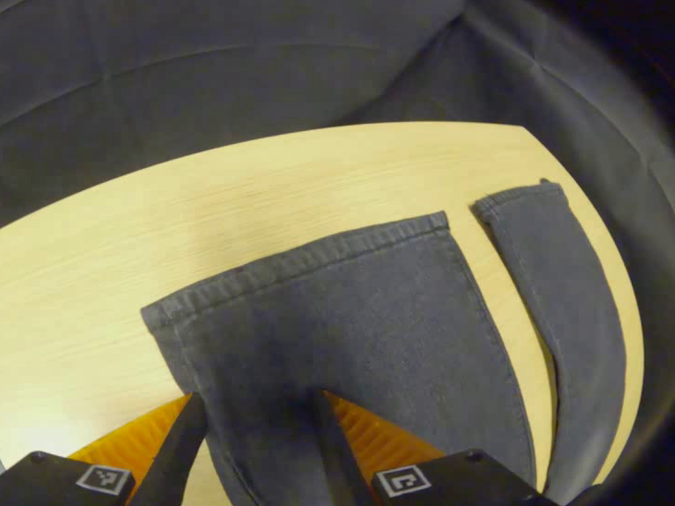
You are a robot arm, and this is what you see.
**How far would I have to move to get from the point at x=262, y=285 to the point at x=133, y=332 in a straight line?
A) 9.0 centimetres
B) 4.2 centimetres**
A

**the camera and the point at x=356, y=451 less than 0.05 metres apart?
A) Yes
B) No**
B

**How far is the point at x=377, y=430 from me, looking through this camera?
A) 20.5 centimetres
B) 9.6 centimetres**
B

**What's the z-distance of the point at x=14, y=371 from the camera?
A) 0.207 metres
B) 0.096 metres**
B

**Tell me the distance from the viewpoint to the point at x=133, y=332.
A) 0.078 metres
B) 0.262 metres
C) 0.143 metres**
C

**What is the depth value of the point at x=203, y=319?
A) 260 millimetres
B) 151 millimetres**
B

